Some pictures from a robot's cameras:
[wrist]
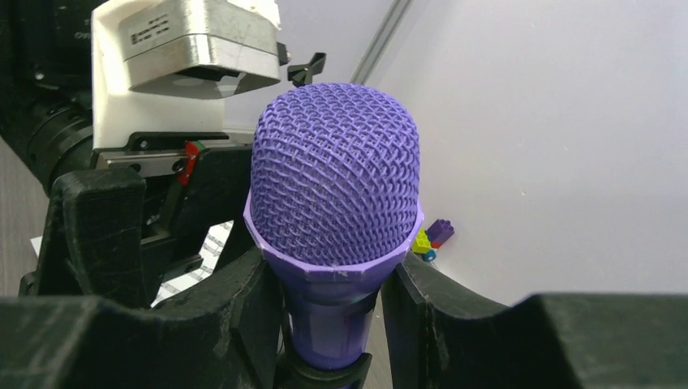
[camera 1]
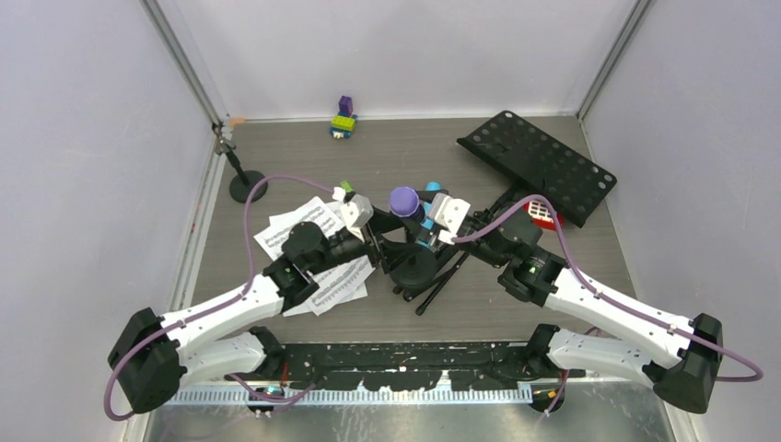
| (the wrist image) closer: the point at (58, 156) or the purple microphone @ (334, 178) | The purple microphone @ (334, 178) |
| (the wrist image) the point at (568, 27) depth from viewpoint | 56.3 centimetres |
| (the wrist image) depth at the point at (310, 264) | 9.1 centimetres |
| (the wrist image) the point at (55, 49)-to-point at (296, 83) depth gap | 44.7 centimetres |
